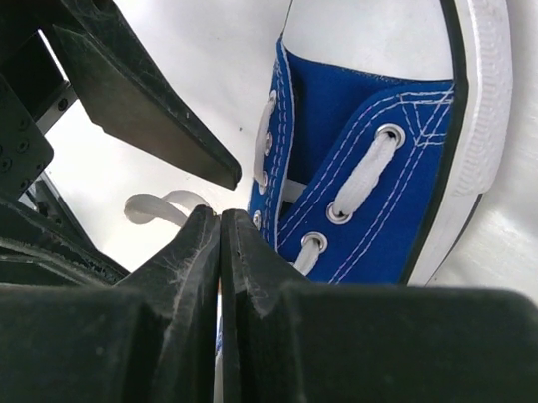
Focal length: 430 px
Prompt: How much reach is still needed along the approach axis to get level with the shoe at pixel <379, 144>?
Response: About 17 millimetres

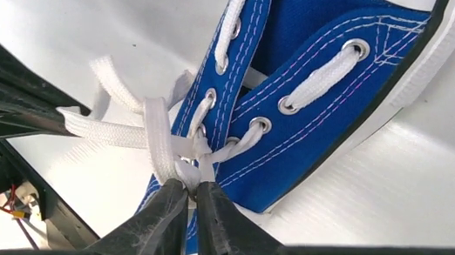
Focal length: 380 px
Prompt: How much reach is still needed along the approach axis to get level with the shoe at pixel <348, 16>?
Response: About 38 millimetres

